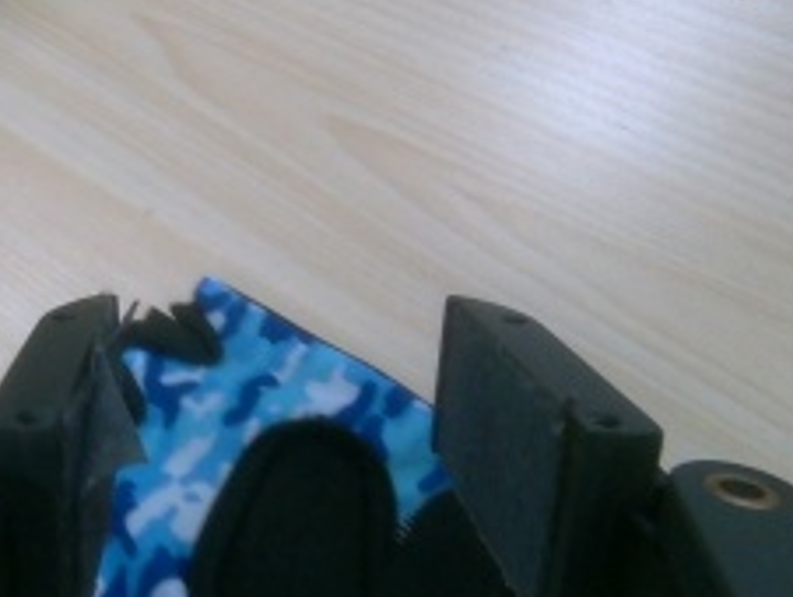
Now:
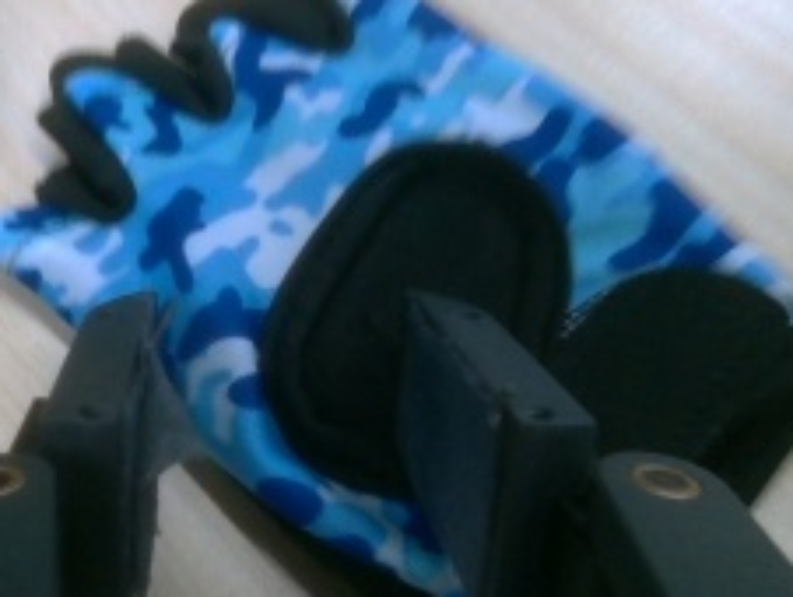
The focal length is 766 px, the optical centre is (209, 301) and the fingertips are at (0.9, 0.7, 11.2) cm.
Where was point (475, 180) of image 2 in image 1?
[320, 441]
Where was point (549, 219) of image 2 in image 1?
[373, 461]
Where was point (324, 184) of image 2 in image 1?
[218, 462]
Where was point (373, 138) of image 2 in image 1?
[247, 424]
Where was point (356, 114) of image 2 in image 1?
[232, 407]
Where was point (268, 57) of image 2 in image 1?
[166, 375]
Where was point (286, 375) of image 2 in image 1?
out of view
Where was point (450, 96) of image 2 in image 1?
[294, 384]
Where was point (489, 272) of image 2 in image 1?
[342, 502]
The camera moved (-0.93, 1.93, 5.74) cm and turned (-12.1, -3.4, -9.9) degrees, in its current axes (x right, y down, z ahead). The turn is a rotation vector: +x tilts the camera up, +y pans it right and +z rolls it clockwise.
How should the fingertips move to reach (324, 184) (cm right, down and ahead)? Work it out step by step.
Same point in image 1: (218, 462)
Lens distortion: small
With the camera's turn undone = (218, 462) rotated by (12.1, 3.4, 9.9) degrees = (249, 302)
Shift in y = 302 - 184 = 118 px
Pixels from centre = 302 - 301 = 1 px
Depth = (focal length * move down - pixels from centre * move ahead) / shift = (766 * 1.93 - 1 * 5.74) / 118 = (1478.38 - 5.74) / 118 = 1472.64 / 118 = 12.5 cm
Right of the camera = (x - centre x) * depth / focal length = (324 - 209) * 12.5 / 766 = 1.9 cm
Down from the camera = (y - centre y) * depth / focal length = (184 - 301) * 12.5 / 766 = -1.9 cm
From the fingertips = (right, down, depth) - fingertips = (1.9, -1.9, 12.5) - (0.9, 0.7, 11.2) = (1.0, -2.6, 1.3) cm
Between the fingers? no
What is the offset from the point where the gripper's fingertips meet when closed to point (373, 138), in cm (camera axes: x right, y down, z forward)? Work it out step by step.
Same point in image 1: (247, 424)
Lens distortion: small
With the camera's turn undone = (247, 424) rotated by (12.1, 3.4, 9.9) degrees = (284, 271)
Shift in y = 271 - 138 = 133 px
Pixels from centre = 271 - 301 = -30 px
Depth = (focal length * move down - pixels from centre * move ahead) / shift = (766 * 1.93 - (-30) * 5.74) / 133 = (1478.38 - (-172.2)) / 133 = 1650.58 / 133 = 12.4 cm
Right of the camera = (x - centre x) * depth / focal length = (373 - 209) * 12.4 / 766 = 2.7 cm
Down from the camera = (y - centre y) * depth / focal length = (138 - 301) * 12.4 / 766 = -2.6 cm
From the fingertips = (right, down, depth) - fingertips = (2.7, -2.6, 12.4) - (0.9, 0.7, 11.2) = (1.8, -3.3, 1.2) cm
Between the fingers? no
